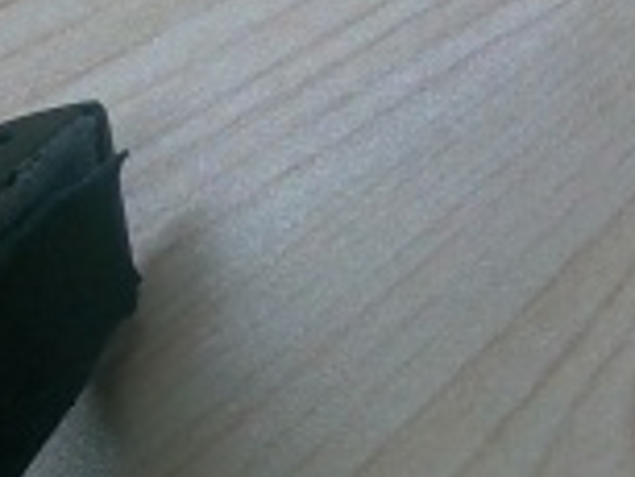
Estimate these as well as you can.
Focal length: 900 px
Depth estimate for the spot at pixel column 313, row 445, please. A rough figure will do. It's about 4 inches away.
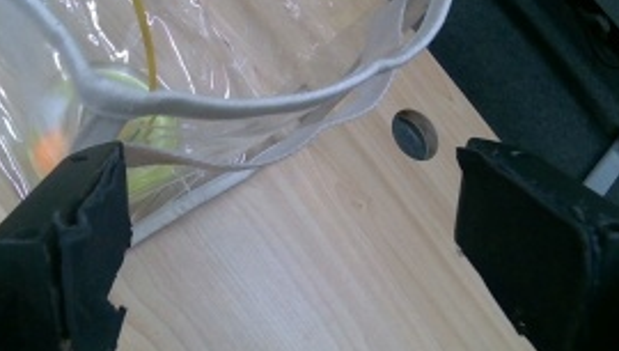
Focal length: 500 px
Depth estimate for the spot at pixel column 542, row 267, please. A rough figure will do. It's about 3 inches away.
